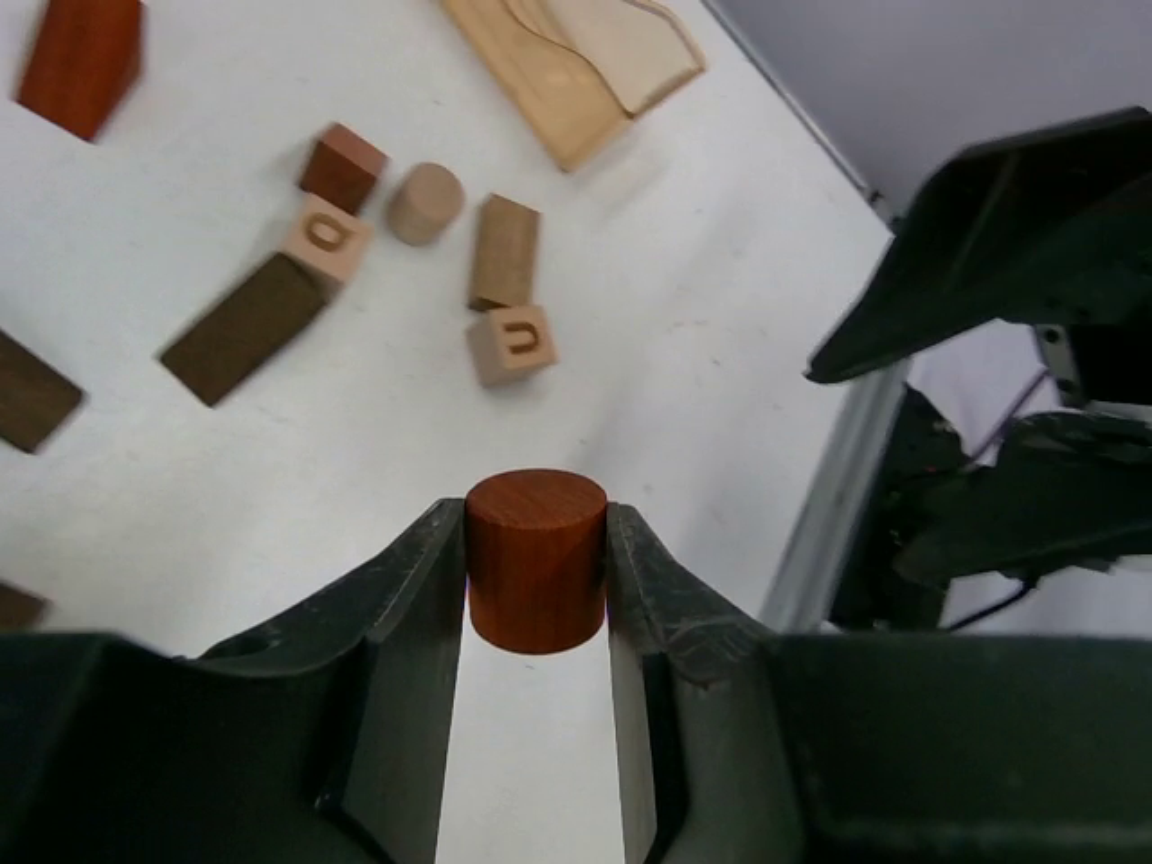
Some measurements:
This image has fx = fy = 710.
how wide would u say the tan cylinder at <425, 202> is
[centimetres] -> 3.0
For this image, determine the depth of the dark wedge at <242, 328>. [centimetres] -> 28.5
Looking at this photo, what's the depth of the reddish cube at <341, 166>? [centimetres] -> 29.9
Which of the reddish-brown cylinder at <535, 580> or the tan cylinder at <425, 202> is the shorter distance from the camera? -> reddish-brown cylinder
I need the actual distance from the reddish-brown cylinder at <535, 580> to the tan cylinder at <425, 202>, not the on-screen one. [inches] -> 9.4
